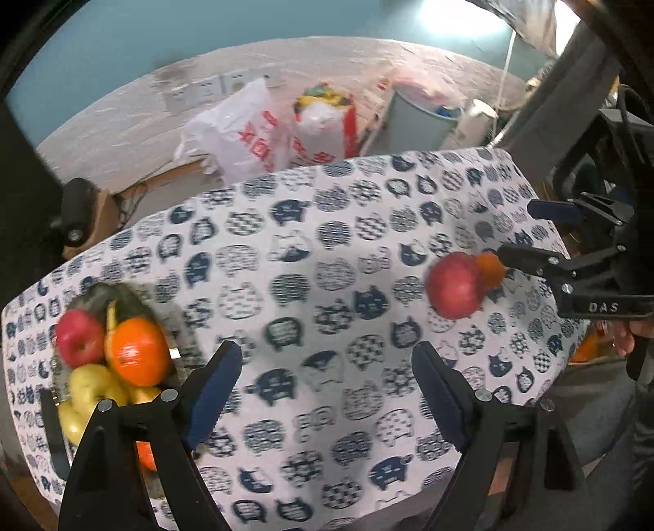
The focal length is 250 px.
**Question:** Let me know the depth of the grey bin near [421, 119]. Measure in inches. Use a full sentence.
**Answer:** The distance from the camera to the grey bin near [421, 119] is 23.5 in.

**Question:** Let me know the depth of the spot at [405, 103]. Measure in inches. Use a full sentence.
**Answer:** The distance from the camera to the spot at [405, 103] is 23.1 in.

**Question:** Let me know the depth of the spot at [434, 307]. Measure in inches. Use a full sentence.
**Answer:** The distance from the camera to the spot at [434, 307] is 9.8 in.

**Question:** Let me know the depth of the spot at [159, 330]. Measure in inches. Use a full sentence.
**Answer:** The distance from the camera to the spot at [159, 330] is 7.3 in.

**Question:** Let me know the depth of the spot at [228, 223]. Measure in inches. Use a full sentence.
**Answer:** The distance from the camera to the spot at [228, 223] is 10.3 in.

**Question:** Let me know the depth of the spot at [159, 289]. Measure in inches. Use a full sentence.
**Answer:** The distance from the camera to the spot at [159, 289] is 9.5 in.

